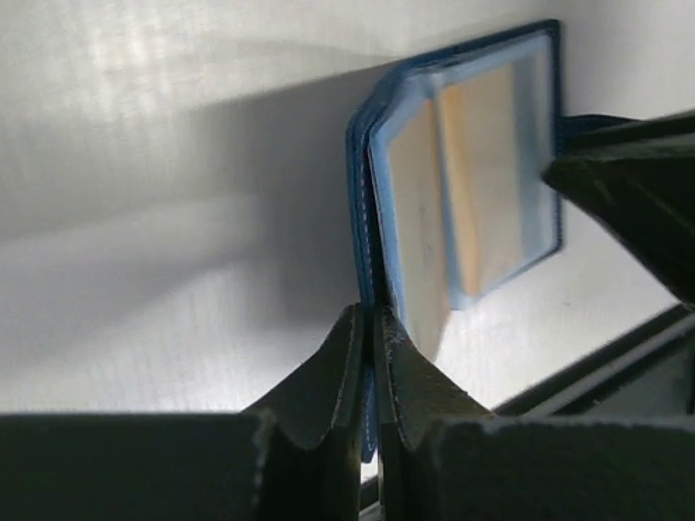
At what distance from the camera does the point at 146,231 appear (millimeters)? 151mm.
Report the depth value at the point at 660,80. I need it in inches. 10.3in.
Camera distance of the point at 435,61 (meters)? 0.185m.
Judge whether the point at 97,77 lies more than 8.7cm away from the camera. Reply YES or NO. YES.
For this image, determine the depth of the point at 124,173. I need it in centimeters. 14.3cm.
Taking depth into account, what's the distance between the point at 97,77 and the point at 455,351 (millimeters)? 173mm.
